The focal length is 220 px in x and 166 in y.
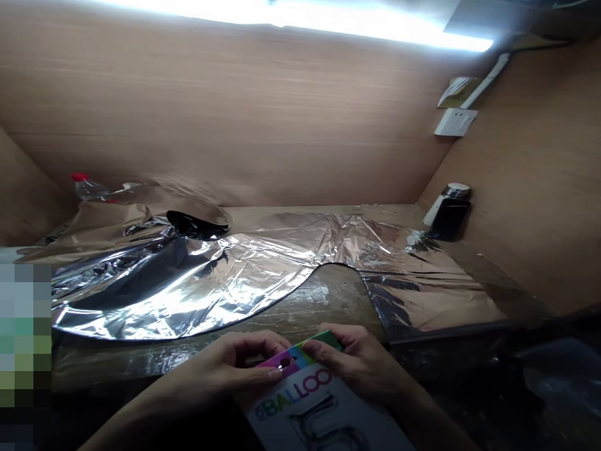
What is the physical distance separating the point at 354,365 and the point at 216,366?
0.15 m

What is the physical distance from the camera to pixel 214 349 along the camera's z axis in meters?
0.25

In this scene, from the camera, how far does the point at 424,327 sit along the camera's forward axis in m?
0.41

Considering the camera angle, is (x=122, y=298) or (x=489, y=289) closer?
(x=122, y=298)

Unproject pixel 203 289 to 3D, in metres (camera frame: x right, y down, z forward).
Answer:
(-0.200, 0.176, 0.471)

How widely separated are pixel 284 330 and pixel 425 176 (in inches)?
31.28

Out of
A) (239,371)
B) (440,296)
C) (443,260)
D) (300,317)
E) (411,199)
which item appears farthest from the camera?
(411,199)

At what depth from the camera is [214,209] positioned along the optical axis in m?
0.74

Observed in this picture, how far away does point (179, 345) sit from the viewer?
0.38m

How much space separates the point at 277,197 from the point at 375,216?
35.6cm

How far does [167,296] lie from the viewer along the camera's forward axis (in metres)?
0.45

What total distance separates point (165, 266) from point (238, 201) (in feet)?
1.22

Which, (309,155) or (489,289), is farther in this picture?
(309,155)

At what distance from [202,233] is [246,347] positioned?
42.4 centimetres

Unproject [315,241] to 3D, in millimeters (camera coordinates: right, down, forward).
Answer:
(46, 60, 614)

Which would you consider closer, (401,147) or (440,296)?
(440,296)

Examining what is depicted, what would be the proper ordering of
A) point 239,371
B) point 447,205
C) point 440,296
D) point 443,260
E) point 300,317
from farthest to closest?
point 447,205
point 443,260
point 440,296
point 300,317
point 239,371

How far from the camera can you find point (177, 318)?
0.41 m

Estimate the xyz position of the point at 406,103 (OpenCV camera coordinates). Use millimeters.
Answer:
(283, -434, 565)

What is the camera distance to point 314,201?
2.665 feet

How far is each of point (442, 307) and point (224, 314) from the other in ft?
1.47

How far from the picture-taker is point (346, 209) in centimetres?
79.6

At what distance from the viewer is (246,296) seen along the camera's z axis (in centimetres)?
46.0
